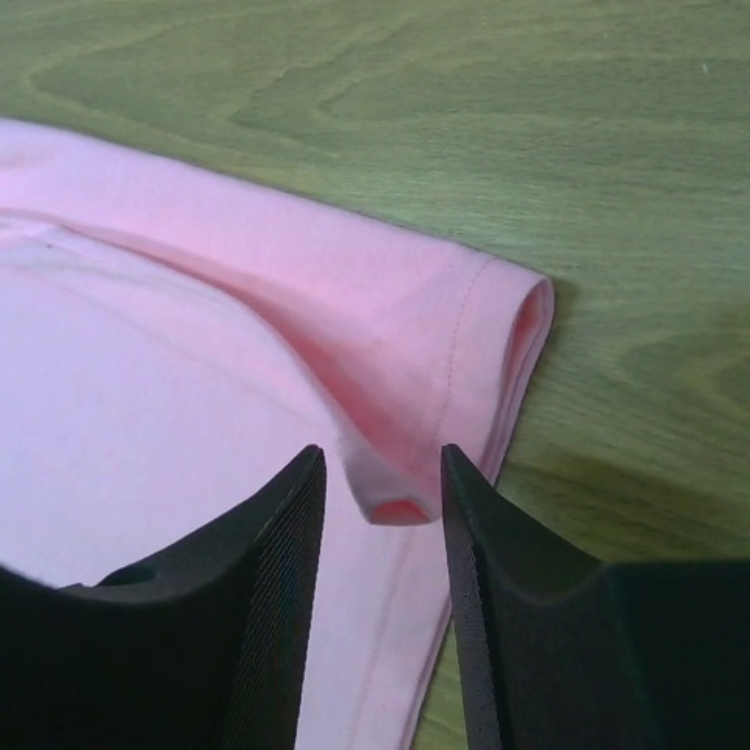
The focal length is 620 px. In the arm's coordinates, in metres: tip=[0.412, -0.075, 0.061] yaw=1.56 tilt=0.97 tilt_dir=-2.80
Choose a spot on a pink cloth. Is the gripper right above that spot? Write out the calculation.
Pink cloth: pixel (135, 327)
Where the gripper would land: (454, 443)
Offset right in the image ~ -0.141 m
Offset up in the image ~ 0.044 m
Image right, in the arm's axes = (cos(yaw), sin(yaw)) = (cos(1.56), sin(1.56)) = (0.011, 1.000)
Image up, in the arm's axes = (-sin(yaw), cos(yaw)) = (-1.000, 0.011)
Move = offset right * image right + offset up * image up = -0.141 * (0.011, 1.000) + 0.044 * (-1.000, 0.011) = (-0.046, -0.141) m
New position = tip + move = (0.412, -0.075) + (-0.046, -0.141) = (0.366, -0.216) m
Distance to move = sqrt((-0.046)**2 + (-0.141)**2) = 0.148 m
Lined up (within 0.02 m)? 0.148 >= 0.02, so no
